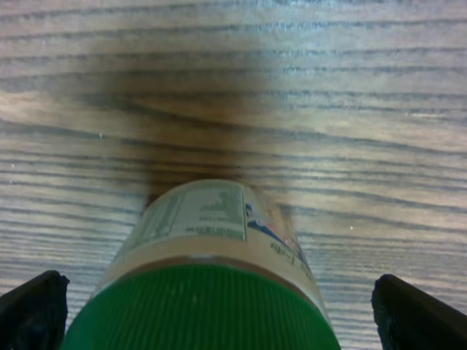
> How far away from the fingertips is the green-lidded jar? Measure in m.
0.037
